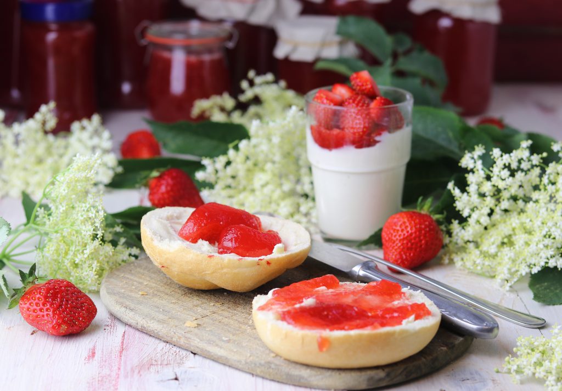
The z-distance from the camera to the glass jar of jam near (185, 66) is 89.3 cm.
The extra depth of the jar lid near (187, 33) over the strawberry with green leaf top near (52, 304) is 31.4 cm.
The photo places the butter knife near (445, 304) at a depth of 59.1 cm.
